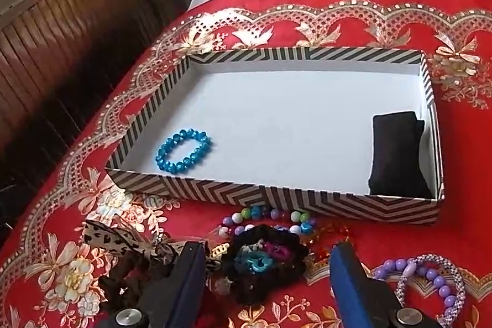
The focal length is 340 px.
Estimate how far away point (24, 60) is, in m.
0.463
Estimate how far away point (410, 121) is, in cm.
30.5
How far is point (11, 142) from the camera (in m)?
0.462
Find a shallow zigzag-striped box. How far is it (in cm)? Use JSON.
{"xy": [377, 208], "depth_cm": 25.7}
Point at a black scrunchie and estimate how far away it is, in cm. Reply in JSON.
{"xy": [251, 288], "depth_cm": 24.6}
